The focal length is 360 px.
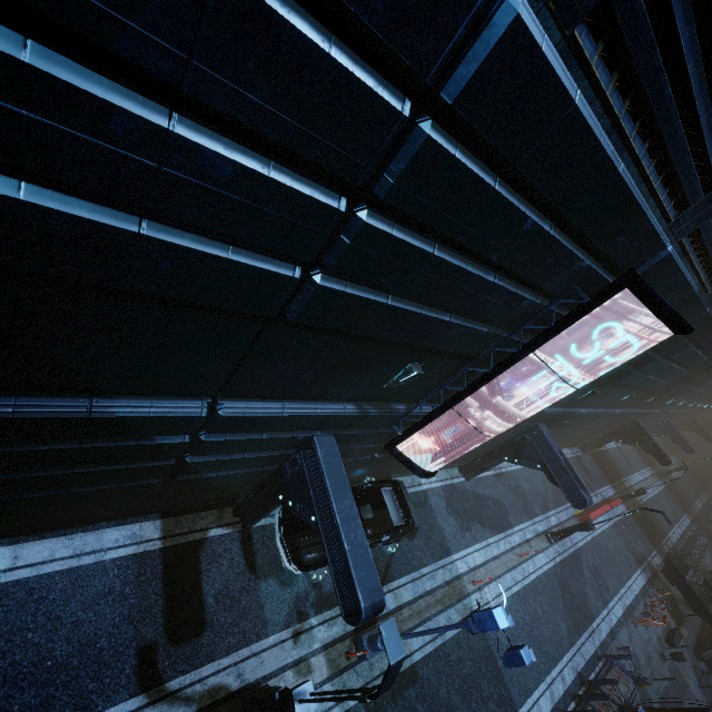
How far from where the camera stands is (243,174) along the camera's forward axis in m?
2.89

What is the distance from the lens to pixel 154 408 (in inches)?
210

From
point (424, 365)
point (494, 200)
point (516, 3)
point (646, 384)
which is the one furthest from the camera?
point (646, 384)

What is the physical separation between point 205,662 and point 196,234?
1012 cm

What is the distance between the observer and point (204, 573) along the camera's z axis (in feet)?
31.2

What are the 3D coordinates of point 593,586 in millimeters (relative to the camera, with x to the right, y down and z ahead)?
(13041, 12675, 19547)

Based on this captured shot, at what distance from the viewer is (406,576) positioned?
13.1 m

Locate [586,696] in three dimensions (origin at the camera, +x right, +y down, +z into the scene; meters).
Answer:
(9.14, 13.51, 14.10)

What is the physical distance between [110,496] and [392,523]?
8003mm

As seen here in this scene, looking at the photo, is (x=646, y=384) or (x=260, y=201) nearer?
(x=260, y=201)

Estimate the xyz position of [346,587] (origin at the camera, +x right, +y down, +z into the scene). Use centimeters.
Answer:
(-18, 443, 679)

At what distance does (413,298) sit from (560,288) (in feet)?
9.45

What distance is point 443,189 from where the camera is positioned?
367 cm

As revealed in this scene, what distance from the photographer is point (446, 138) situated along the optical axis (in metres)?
3.28

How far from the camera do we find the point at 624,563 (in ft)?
75.8

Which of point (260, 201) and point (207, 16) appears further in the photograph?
point (260, 201)

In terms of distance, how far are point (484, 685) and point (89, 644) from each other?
12.3 meters

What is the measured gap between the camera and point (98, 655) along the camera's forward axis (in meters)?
7.56

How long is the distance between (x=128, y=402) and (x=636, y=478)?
143 ft

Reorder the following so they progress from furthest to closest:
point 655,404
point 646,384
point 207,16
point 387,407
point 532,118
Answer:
point 655,404
point 646,384
point 387,407
point 532,118
point 207,16

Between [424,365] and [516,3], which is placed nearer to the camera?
[516,3]

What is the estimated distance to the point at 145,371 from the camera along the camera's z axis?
188 inches

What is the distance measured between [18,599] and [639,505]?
3975 cm
